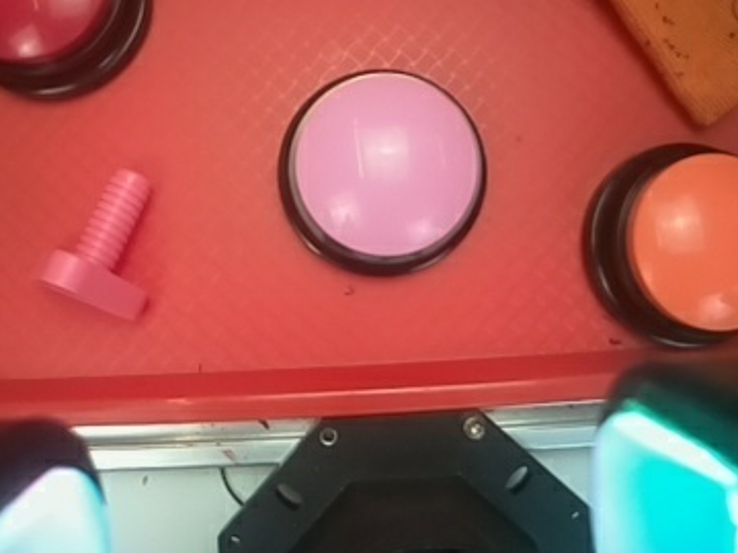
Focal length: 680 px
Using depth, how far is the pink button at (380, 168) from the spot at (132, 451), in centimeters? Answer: approximately 15.4 cm
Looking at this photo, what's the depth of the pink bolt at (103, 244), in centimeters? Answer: approximately 26.3 cm
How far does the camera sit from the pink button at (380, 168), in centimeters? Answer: approximately 25.3 cm
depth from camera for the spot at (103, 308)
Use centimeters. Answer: approximately 25.7 cm
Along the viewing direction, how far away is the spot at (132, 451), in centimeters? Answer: approximately 28.0 cm
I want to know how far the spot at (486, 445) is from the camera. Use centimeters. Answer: approximately 25.6 cm
